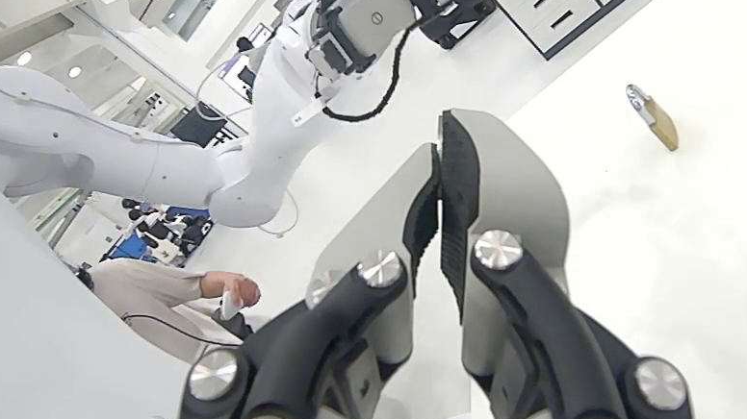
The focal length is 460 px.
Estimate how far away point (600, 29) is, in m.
2.31
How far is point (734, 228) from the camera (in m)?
0.31
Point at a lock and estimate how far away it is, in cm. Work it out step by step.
Position in the image: (652, 115)
Opposite edges: (628, 86), (678, 144)
Apparent size = sqrt((678 - 628)^2 + (144 - 86)^2) = 77 px
Physical size: about 6.6 cm
Depth = focal length * physical size / apparent size = 460 * 6.6 / 77 = 39.4 cm
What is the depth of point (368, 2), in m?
0.34
